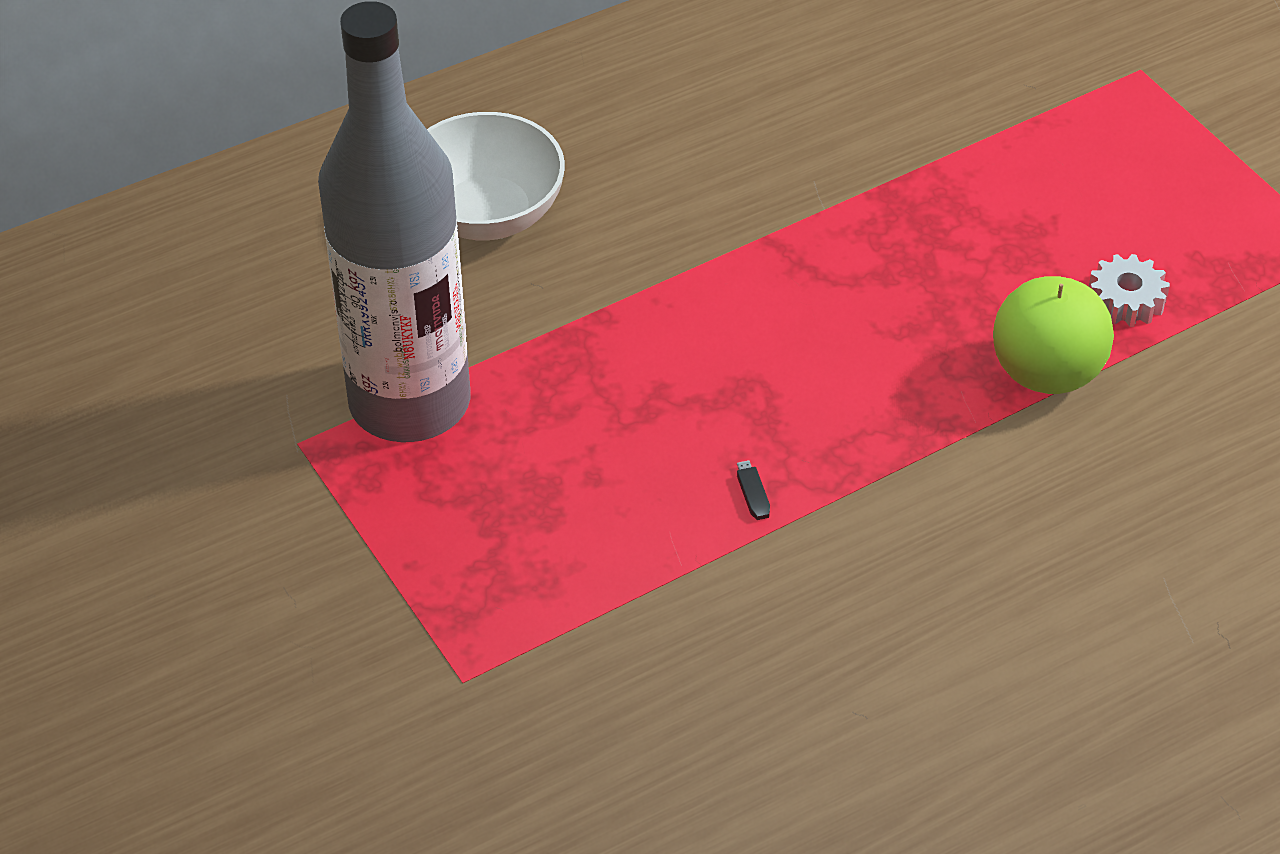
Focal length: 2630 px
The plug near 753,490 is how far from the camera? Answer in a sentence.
The plug near 753,490 appears at a camera distance of 1.57 m.
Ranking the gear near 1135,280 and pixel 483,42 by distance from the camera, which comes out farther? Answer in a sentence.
Between pixel 483,42 and the gear near 1135,280, the one that lies farther from the camera is pixel 483,42.
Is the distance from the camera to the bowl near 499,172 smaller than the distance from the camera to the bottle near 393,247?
no
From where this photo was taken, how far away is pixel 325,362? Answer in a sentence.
Measured from the camera, pixel 325,362 is 1.65 m away.
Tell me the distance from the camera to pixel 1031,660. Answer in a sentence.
From the look of it, pixel 1031,660 is 1.49 m from the camera.
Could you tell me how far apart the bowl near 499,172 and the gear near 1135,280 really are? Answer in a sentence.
Measured point to point, the bowl near 499,172 and the gear near 1135,280 are 0.42 m apart.
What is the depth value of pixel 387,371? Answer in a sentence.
The distance from the camera to pixel 387,371 is 1.56 m.
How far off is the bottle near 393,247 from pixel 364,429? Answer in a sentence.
The real-world distance between pixel 364,429 and the bottle near 393,247 is approximately 0.17 m.
